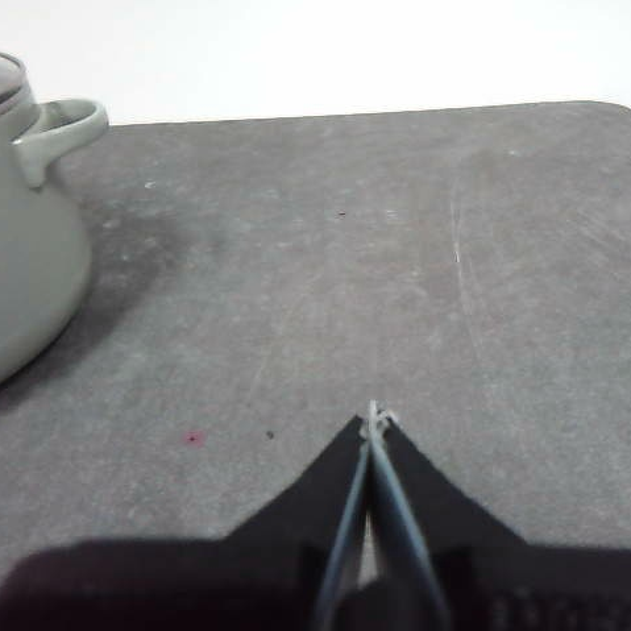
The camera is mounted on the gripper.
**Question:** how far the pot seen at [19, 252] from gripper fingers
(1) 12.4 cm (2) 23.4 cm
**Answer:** (2)

